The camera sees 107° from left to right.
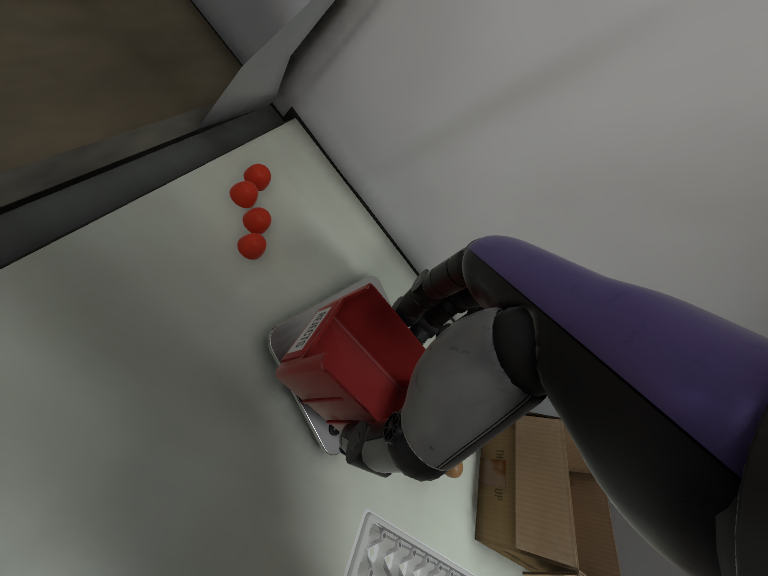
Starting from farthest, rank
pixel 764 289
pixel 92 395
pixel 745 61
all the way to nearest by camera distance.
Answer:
pixel 764 289 > pixel 745 61 > pixel 92 395

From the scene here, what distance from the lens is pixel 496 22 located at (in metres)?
0.307

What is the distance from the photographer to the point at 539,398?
0.120m

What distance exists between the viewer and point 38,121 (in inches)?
9.88

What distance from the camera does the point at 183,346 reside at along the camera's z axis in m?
0.267

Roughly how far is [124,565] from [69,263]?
0.751 feet

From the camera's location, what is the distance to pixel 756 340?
2.82 inches

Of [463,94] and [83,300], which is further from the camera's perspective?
[463,94]

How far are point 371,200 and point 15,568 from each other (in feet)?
1.697

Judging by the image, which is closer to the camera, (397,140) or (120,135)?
(120,135)

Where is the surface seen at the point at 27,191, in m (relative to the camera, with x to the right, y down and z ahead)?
(-0.293, -0.079, 0.234)

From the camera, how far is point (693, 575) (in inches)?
2.94

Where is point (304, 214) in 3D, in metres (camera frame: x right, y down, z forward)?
(-0.116, -0.108, 0.418)

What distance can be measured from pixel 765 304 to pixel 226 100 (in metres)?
0.791

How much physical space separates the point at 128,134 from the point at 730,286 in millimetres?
796

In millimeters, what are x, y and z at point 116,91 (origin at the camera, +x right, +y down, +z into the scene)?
(-283, -208, 302)

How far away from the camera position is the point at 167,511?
23.0cm

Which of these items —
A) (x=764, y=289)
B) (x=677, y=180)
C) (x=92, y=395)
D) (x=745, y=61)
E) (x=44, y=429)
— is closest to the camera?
(x=44, y=429)

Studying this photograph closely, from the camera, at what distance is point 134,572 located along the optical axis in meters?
0.208

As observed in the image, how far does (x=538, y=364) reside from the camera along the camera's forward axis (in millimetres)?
106

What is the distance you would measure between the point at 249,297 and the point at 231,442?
0.147 metres

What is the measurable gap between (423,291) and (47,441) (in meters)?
0.298

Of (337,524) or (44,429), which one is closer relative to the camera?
(44,429)
